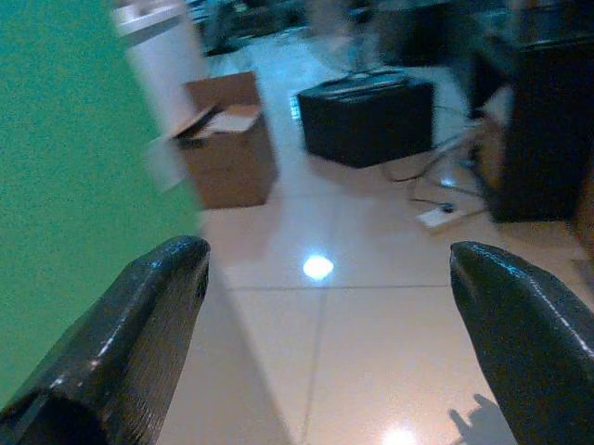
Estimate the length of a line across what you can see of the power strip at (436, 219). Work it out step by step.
Physical span: about 13.2 cm
Edge pixels: (423, 225), (461, 210)
Span in the image = sqrt((461 - 423)^2 + (225 - 210)^2) = 41 px
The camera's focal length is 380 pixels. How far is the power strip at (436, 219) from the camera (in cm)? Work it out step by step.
Depth = focal length * physical span / span in the image = 380 * 13.2 / 41 = 122.3 cm
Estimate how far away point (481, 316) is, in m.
0.087
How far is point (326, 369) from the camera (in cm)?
91.0
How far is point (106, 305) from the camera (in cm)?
6.6
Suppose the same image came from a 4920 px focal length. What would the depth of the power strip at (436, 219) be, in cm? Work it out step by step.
Depth = focal length * physical span / span in the image = 4920 * 13.2 / 41 = 1584.0 cm
